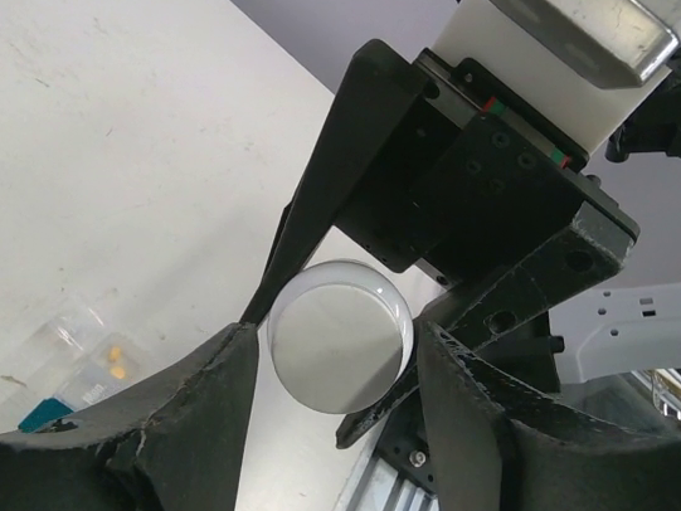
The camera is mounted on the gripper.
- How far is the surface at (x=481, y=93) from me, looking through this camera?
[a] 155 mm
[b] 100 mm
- a
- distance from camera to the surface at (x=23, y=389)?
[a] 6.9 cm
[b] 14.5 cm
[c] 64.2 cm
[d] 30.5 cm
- d
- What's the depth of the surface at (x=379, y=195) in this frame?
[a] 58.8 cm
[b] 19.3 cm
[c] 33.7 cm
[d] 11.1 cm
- b
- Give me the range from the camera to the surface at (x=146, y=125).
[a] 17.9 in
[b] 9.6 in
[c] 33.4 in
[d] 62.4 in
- a
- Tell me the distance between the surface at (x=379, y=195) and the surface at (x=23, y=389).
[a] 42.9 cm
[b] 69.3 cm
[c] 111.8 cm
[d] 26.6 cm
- d
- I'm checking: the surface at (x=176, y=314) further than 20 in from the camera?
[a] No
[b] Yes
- a
